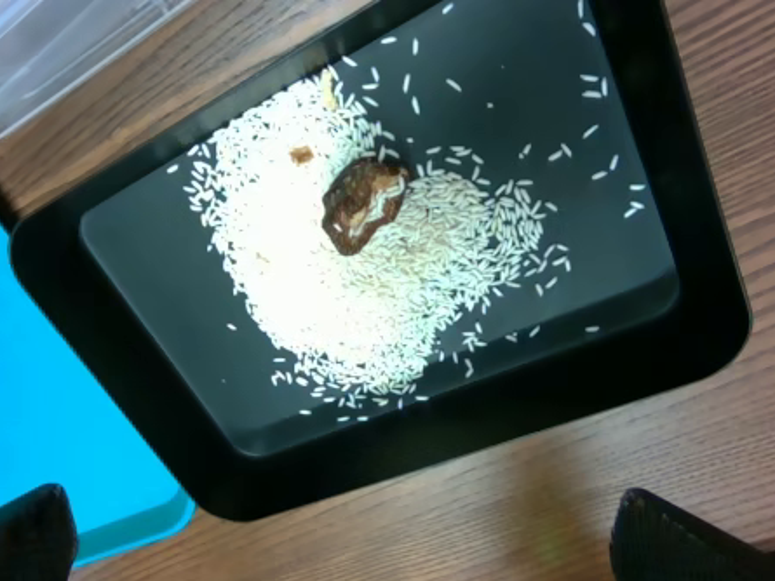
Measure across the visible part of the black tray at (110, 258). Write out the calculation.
Actual size ≈ 27.1 cm
Edges: (68, 339), (699, 140)
Size in the image = sqrt((699 - 68)^2 + (339 - 140)^2) = 662 px
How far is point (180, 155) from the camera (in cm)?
25.5
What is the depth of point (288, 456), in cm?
32.1
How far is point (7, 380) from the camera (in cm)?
33.0
